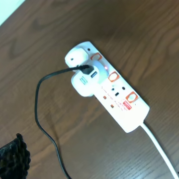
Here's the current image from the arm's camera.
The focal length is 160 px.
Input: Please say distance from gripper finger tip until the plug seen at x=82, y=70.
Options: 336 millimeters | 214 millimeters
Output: 214 millimeters
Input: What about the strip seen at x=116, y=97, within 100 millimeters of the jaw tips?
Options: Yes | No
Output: No
